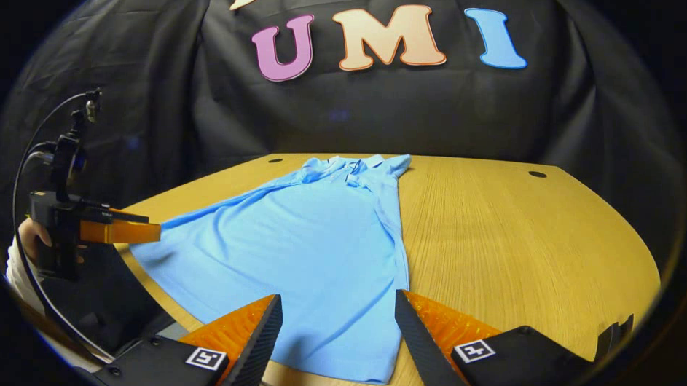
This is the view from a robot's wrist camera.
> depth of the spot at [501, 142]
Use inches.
24.7 inches
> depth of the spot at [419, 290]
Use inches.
7.6 inches
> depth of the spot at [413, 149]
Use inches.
30.2 inches
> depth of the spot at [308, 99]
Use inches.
31.9 inches
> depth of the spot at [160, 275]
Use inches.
8.3 inches
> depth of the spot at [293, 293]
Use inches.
8.0 inches
